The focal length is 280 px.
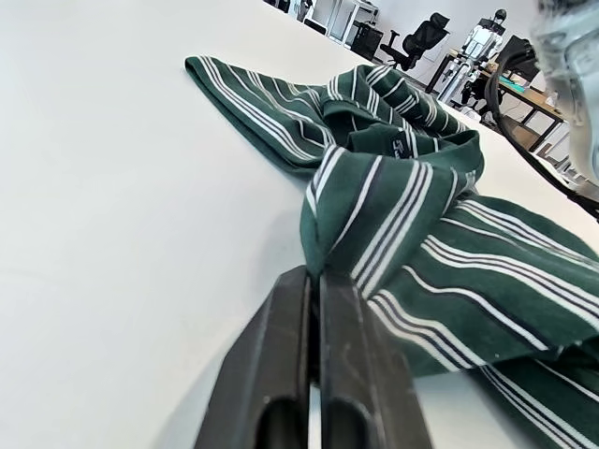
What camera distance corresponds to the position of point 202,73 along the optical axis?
220 mm

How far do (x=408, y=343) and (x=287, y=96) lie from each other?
0.227 m

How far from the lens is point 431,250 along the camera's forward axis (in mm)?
131

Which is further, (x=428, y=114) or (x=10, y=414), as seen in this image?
(x=428, y=114)

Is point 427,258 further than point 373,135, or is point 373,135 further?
point 373,135

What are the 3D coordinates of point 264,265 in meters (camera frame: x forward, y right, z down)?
(0.122, -0.018, 0.009)

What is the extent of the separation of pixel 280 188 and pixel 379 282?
8.9 cm

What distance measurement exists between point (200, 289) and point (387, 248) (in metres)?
0.073

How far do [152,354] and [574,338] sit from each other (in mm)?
136

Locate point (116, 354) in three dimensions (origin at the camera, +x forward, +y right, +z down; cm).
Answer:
(8.7, -5.8, 3.4)

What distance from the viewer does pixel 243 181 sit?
16.0 cm

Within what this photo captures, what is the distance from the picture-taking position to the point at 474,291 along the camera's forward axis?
0.114m

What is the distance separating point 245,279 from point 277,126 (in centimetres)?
12.7

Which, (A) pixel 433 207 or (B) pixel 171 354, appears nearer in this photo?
(B) pixel 171 354

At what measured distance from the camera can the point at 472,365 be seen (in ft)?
0.304

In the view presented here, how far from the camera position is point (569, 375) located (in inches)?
4.10

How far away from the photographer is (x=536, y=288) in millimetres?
105

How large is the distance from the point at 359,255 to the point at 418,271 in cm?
3.1

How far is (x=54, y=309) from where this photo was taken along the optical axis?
8.7cm

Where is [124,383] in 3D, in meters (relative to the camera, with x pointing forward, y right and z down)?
(0.083, -0.054, 0.041)

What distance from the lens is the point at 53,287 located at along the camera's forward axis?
8.9 cm

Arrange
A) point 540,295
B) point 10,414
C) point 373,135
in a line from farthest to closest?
point 373,135, point 540,295, point 10,414

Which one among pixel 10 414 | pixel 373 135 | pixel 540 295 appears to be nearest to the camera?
pixel 10 414
